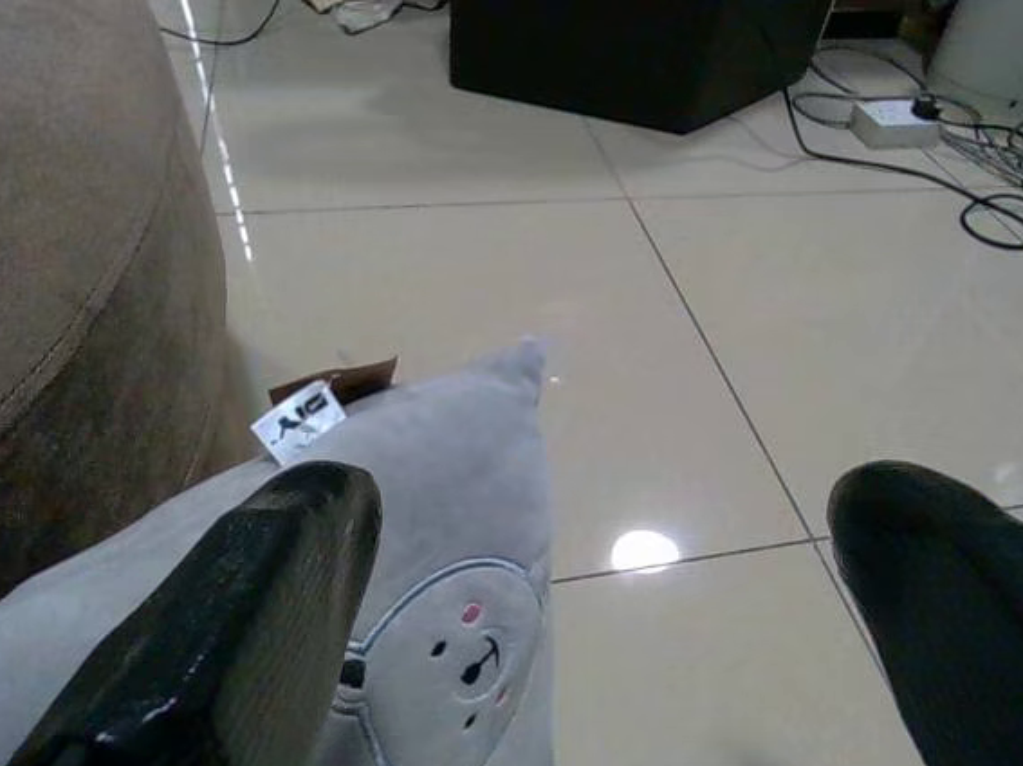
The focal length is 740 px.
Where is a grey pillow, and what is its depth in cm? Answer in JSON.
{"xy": [432, 765], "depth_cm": 22.8}
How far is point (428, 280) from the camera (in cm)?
86.0
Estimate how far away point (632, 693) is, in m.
0.569
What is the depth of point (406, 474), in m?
0.240
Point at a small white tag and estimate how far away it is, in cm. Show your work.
Pixel: (307, 413)
Edge pixels: (265, 447), (333, 394)
Apparent size = √((333 - 265)² + (447 - 394)²) = 86 px
True size ≈ 2.8 cm
Distance = focal length · true size / apparent size = 740 · 2.8 / 86 = 24.1 cm
